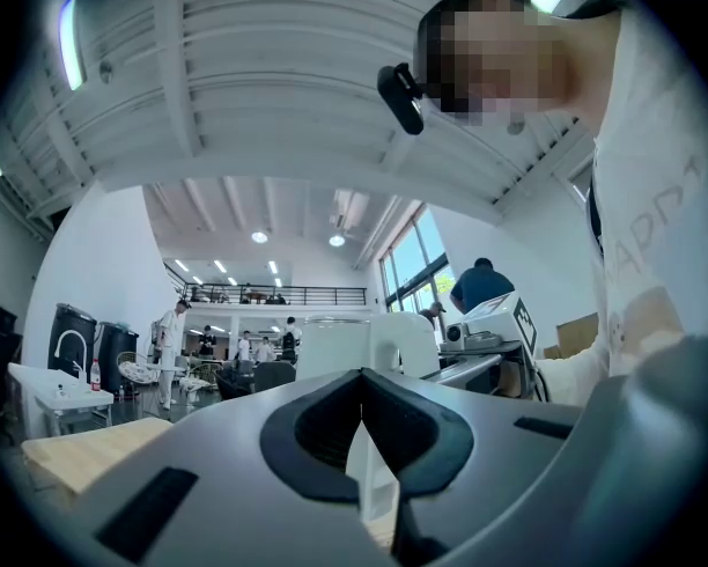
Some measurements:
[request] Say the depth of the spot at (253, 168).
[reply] I'd say 127.3 cm.
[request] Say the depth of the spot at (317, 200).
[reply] I'd say 544.4 cm.
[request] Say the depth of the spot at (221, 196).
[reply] I'd say 473.9 cm.
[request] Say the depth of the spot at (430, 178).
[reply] I'd say 183.7 cm.
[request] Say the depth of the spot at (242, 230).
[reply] I'd say 630.5 cm.
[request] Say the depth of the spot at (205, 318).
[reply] I'd say 514.0 cm.
